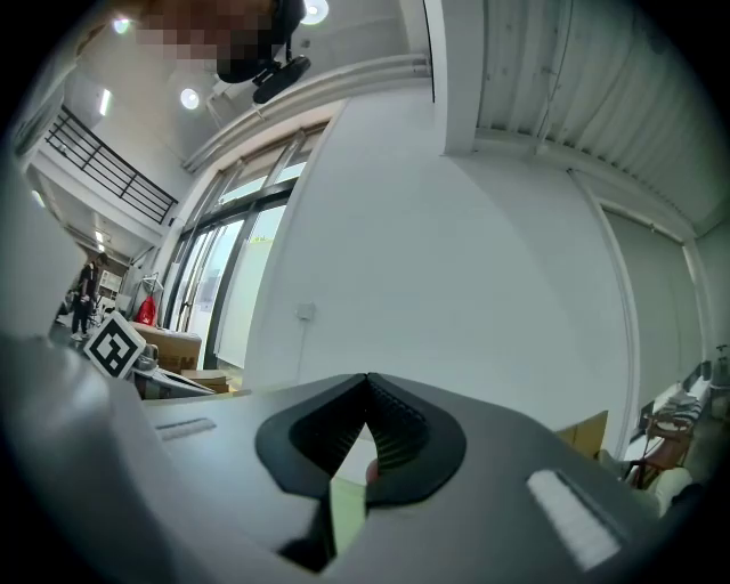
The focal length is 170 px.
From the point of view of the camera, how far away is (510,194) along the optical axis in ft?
2.500

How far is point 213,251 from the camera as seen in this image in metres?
1.843

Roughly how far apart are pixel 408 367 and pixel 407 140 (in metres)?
1.556

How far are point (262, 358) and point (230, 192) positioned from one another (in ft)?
10.666

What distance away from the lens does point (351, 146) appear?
1222mm

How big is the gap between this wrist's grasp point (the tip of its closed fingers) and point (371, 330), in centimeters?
65.0

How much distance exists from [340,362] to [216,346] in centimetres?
152.6

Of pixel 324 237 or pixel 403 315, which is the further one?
pixel 324 237

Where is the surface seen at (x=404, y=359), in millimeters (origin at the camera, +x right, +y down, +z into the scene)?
(154, 289, 675)

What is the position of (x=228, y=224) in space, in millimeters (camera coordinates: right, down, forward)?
(-1924, -916, 1939)

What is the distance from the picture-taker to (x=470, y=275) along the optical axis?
2.308 feet

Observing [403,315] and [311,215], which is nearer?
[403,315]

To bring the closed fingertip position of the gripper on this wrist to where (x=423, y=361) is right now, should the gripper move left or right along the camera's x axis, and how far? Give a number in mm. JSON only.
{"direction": "right", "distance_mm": 238}

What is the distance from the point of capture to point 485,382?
0.561m

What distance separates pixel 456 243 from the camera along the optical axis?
0.760 m

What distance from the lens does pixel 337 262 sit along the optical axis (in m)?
0.890

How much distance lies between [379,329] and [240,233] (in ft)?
6.400

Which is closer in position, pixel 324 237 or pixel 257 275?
pixel 324 237

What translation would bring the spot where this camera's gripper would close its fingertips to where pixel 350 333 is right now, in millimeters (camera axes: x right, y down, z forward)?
(-66, 145, 656)

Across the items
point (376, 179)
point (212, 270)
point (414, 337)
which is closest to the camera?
point (414, 337)

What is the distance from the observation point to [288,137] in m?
2.492

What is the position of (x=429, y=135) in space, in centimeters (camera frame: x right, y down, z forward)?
(50.2, -124.3, 106.4)

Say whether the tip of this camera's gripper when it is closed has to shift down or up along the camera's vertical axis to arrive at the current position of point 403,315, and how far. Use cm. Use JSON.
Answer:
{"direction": "down", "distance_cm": 5.7}

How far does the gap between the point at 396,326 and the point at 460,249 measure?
473 millimetres

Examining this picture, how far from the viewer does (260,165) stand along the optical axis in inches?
95.14

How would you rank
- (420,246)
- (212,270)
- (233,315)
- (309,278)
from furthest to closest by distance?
(212,270) > (233,315) > (309,278) > (420,246)

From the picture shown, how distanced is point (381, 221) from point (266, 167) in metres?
2.836
